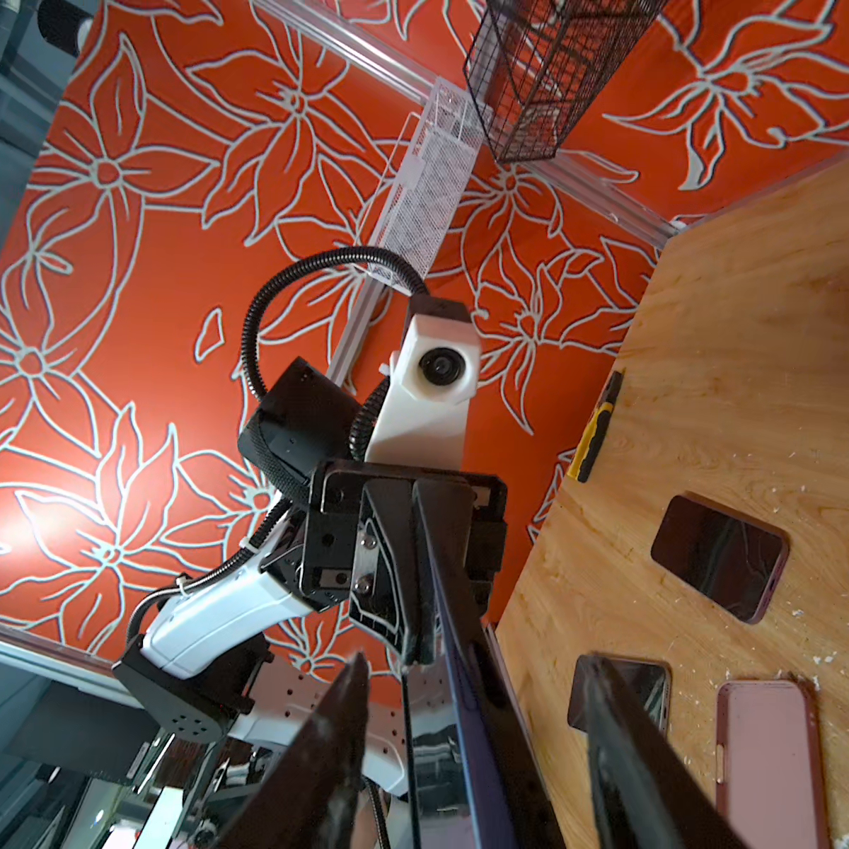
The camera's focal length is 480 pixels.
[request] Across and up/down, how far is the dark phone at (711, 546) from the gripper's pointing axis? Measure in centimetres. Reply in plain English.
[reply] In the gripper's own frame, pointing the fingers straight at the dark phone at (711, 546) calls for a shift of 22.0 centimetres right and 21.4 centimetres down.
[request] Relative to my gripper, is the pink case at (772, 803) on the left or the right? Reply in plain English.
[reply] With the gripper as reference, the pink case at (772, 803) sits to the right.
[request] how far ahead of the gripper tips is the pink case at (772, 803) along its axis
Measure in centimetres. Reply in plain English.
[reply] Ignoring sideways offset, the pink case at (772, 803) is ahead of the fingertips along the tool axis by 10.4 centimetres.
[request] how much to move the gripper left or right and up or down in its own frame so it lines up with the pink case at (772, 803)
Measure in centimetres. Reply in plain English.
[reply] To line the gripper up with the pink case at (772, 803) in its own frame, it should move 19.3 centimetres right and 26.3 centimetres down.
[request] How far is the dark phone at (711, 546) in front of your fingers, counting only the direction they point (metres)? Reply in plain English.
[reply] Along the gripper's pointing direction, the dark phone at (711, 546) lies ahead of the fingertips by 0.274 metres.
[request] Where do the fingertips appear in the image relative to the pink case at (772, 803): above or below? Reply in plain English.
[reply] The fingertips appear above the pink case at (772, 803) in the image.
